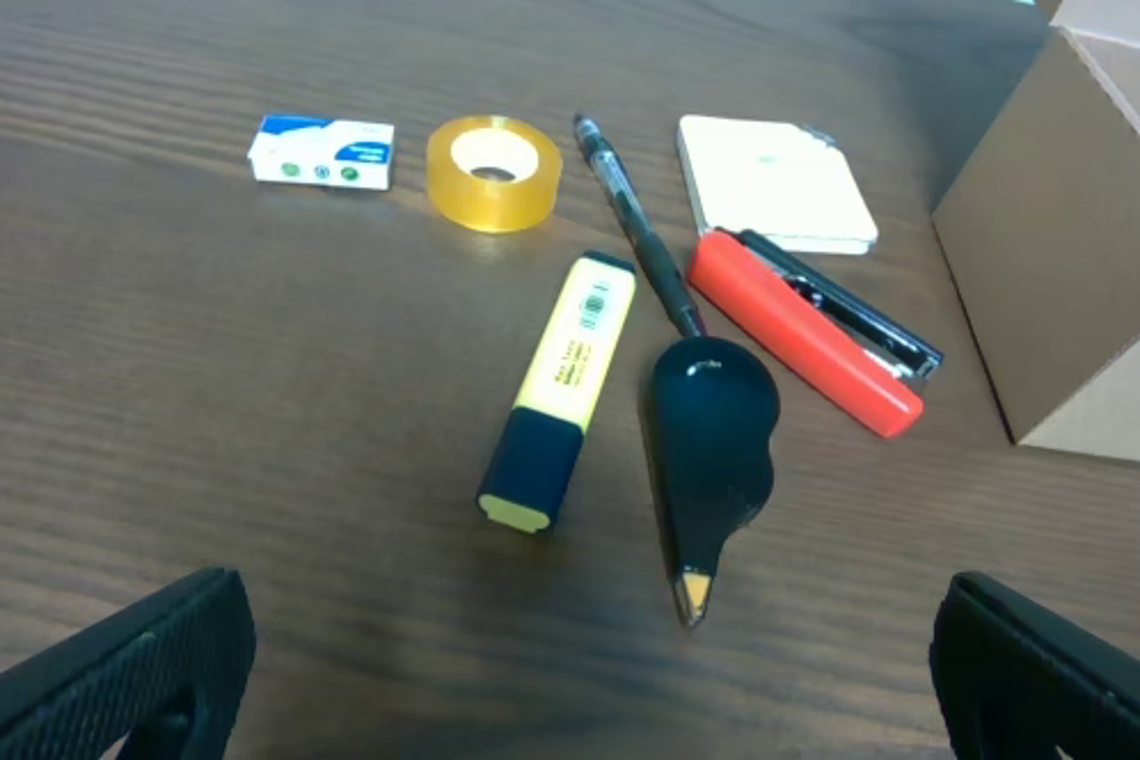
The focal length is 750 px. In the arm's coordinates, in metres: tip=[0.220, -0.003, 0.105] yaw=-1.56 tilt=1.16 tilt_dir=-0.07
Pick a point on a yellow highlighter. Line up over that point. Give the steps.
Yellow highlighter: at (523, 488)
Where the gripper would land: below the image
Offset right in the image ≈ 0.000 m
Offset up in the image ≈ 0.073 m
Image right, in the arm's axes = (cos(yaw), sin(yaw)) = (cos(-1.56), sin(-1.56)) = (0.011, -1.000)
Image up, in the arm's axes = (-sin(yaw), cos(yaw)) = (1.000, 0.011)
Move = offset right × image right + offset up × image up = 0.000 × (0.011, -1.000) + 0.073 × (1.000, 0.011) = (0.073, 0.001) m
Target = tip + move = (0.220, -0.003) + (0.073, 0.001) = (0.293, -0.002) m
Length of the move = √(0.073² + 0.001²) = 0.073 m
Lined up before moving (within 0.02 m)? 0.073 ≥ 0.02, so no
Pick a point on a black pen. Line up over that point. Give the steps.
Black pen: at (598, 154)
Where the gripper would land: below the image
Offset right in the image ≈ 0.023 m
Offset up in the image ≈ 0.246 m
Image right, in the arm's axes = (cos(yaw), sin(yaw)) = (cos(-1.56), sin(-1.56)) = (0.011, -1.000)
Image up, in the arm's axes = (-sin(yaw), cos(yaw)) = (1.000, 0.011)
Move = offset right × image right + offset up × image up = 0.023 × (0.011, -1.000) + 0.246 × (1.000, 0.011) = (0.246, -0.020) m
Target = tip + move = (0.220, -0.003) + (0.246, -0.020) = (0.466, -0.023) m
Length of the move = √(0.246² + (-0.020)²) = 0.247 m
Lined up before moving (within 0.02 m)? 0.247 ≥ 0.02, so no
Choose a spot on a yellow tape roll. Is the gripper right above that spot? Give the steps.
Yellow tape roll: at (493, 156)
Where the gripper would land: below the image
Offset right in the image ≈ -0.023 m
Offset up in the image ≈ 0.226 m
Image right, in the arm's axes = (cos(yaw), sin(yaw)) = (cos(-1.56), sin(-1.56)) = (0.011, -1.000)
Image up, in the arm's axes = (-sin(yaw), cos(yaw)) = (1.000, 0.011)
Move = offset right × image right + offset up × image up = -0.023 × (0.011, -1.000) + 0.226 × (1.000, 0.011) = (0.226, 0.025) m
Target = tip + move = (0.220, -0.003) + (0.226, 0.025) = (0.446, 0.022) m
Length of the move = √(0.226² + 0.025²) = 0.227 m
Lined up (within 0.02 m)? 0.227 ≥ 0.02, so no
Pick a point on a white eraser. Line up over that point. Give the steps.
White eraser: at (310, 149)
Where the gripper would land: below the image
Offset right in the image ≈ -0.094 m
Offset up in the image ≈ 0.213 m
Image right, in the arm's axes = (cos(yaw), sin(yaw)) = (cos(-1.56), sin(-1.56)) = (0.011, -1.000)
Image up, in the arm's axes = (-sin(yaw), cos(yaw)) = (1.000, 0.011)
Move = offset right × image right + offset up × image up = -0.094 × (0.011, -1.000) + 0.213 × (1.000, 0.011) = (0.212, 0.096) m
Target = tip + move = (0.220, -0.003) + (0.212, 0.096) = (0.432, 0.093) m
Length of the move = √(0.212² + 0.096²) = 0.233 m
Lined up before moving (within 0.02 m)? 0.233 ≥ 0.02, so no
